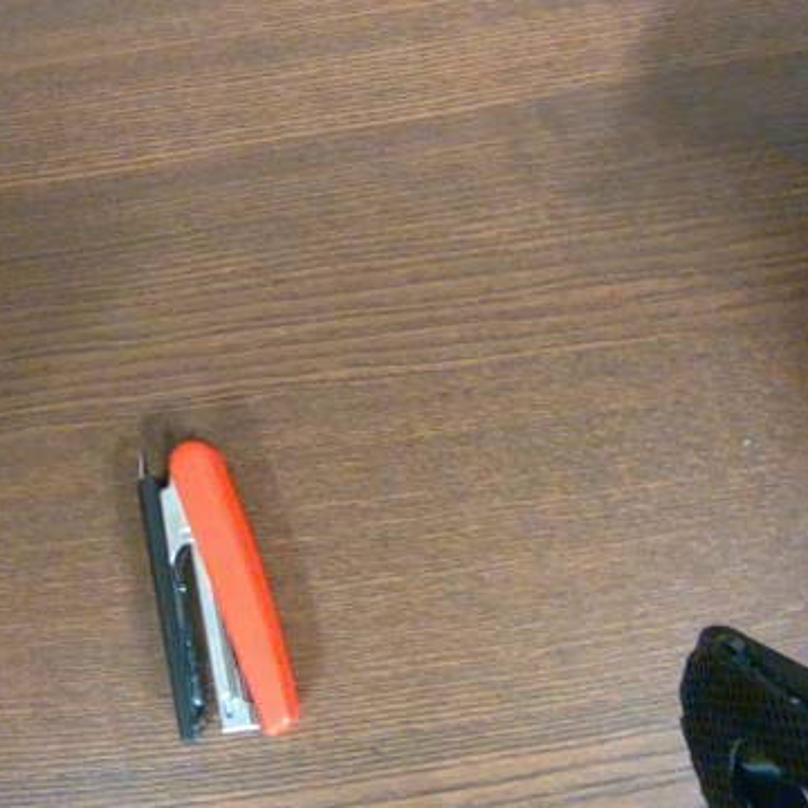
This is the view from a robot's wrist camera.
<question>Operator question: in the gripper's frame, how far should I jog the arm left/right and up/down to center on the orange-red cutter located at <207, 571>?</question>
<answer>left: 4.4 centimeters, down: 9.2 centimeters</answer>
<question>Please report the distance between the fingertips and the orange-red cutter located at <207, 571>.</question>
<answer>16.7 centimeters</answer>
